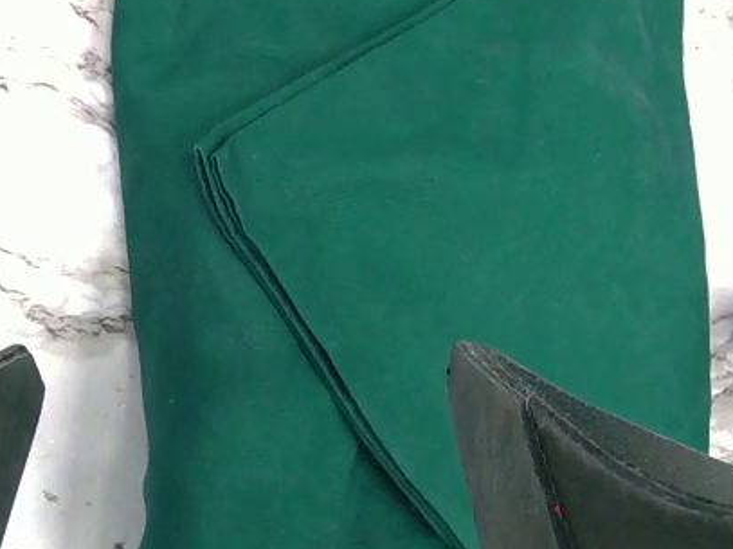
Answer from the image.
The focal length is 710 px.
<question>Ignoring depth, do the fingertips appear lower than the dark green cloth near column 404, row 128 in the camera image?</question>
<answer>yes</answer>
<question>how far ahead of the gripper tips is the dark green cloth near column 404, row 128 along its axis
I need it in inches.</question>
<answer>4.7 in</answer>
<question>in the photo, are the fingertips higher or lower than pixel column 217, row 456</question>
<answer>higher</answer>
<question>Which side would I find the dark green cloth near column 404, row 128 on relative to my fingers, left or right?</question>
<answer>right</answer>
